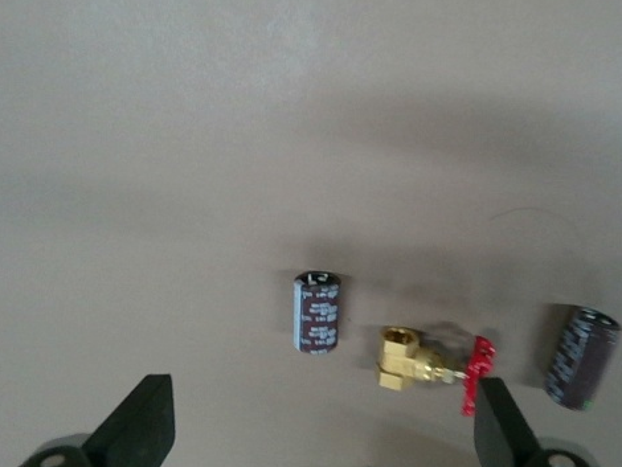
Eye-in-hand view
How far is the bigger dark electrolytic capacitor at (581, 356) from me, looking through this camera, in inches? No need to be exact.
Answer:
12 inches.
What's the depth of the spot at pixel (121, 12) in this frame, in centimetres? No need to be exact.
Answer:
32 centimetres.
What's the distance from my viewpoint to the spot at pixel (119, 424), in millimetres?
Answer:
127 millimetres.
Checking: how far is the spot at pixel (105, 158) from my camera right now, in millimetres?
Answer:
344 millimetres.
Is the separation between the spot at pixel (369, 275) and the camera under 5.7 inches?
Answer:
No.
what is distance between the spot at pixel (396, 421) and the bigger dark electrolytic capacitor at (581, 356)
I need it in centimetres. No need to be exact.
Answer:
14 centimetres.
